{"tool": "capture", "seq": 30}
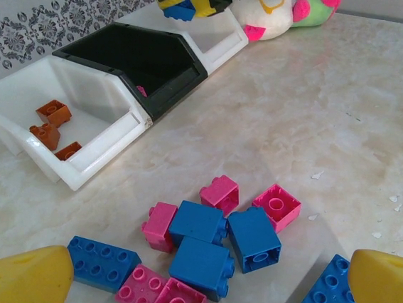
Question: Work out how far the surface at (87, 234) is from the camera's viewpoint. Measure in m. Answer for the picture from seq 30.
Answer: Around 0.272m

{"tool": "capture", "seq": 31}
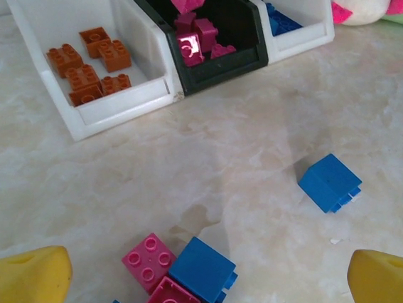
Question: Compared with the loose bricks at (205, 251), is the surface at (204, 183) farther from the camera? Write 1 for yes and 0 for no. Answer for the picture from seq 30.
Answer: 1

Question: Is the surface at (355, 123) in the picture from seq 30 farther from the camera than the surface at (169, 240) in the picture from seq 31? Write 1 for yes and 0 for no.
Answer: 1

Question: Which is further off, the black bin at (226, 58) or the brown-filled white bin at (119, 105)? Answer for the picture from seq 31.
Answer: The black bin

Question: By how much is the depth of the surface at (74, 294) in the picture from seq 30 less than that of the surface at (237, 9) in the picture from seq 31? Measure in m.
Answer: 0.113m

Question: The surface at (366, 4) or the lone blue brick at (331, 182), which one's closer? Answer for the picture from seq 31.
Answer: The lone blue brick at (331, 182)

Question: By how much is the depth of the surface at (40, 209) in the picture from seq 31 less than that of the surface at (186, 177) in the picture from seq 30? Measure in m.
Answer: 0.061m

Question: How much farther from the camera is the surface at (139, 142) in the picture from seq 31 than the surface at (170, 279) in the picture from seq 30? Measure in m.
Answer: 0.092m

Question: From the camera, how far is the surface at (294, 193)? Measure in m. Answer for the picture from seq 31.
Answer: Around 0.273m

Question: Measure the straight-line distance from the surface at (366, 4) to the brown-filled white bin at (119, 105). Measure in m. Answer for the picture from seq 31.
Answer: Around 0.391m

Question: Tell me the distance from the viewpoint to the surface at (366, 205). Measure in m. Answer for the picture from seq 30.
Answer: Around 0.259m

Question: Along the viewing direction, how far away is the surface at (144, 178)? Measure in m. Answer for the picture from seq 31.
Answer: Around 0.275m

